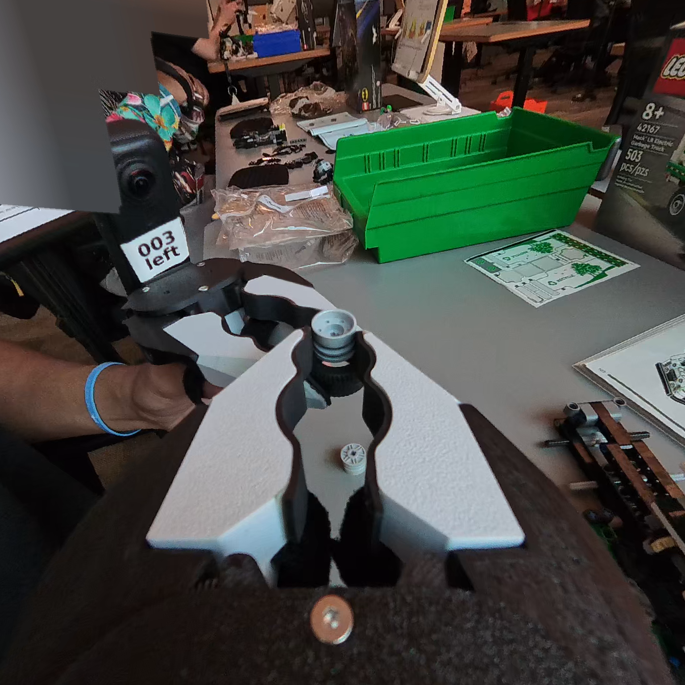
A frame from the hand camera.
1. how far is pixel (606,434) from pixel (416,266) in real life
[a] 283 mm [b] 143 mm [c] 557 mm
a
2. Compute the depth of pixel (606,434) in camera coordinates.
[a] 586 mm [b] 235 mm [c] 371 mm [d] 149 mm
b
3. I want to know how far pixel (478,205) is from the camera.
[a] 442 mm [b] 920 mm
a
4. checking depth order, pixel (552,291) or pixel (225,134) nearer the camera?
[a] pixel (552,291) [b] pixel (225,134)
a
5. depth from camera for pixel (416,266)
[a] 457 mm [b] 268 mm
a
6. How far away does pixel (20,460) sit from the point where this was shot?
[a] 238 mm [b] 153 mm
a
